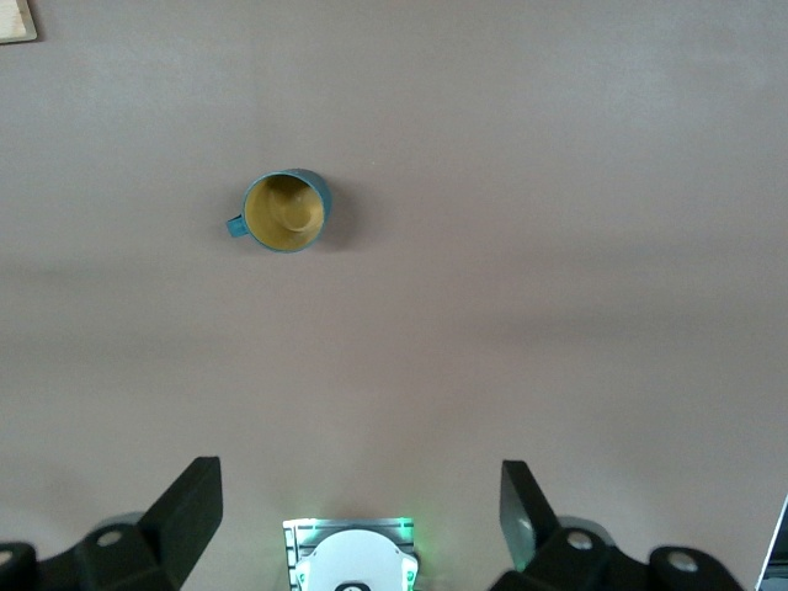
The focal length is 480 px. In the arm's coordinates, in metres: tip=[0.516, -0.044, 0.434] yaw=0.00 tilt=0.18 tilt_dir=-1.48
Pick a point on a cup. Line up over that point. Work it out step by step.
Cup: pixel (286, 209)
Where the gripper would land: (378, 241)
Error right in the image ≈ -0.108 m
Error up in the image ≈ 0.040 m
Image right, in the arm's axes = (cos(yaw), sin(yaw)) = (cos(0.00), sin(0.00)) = (1.000, 0.000)
Image up, in the arm's axes = (-sin(yaw), cos(yaw)) = (0.000, 1.000)
Move = error right * image right + error up * image up = -0.108 * (1.000, 0.000) + 0.040 * (0.000, 1.000) = (-0.108, 0.040) m
Target = tip + move = (0.516, -0.044) + (-0.108, 0.040) = (0.408, -0.004) m
Distance to move = sqrt((-0.108)^2 + 0.040^2) = 0.115 m
Lined up to begin with (within 0.02 m)? 0.115 >= 0.02, so no
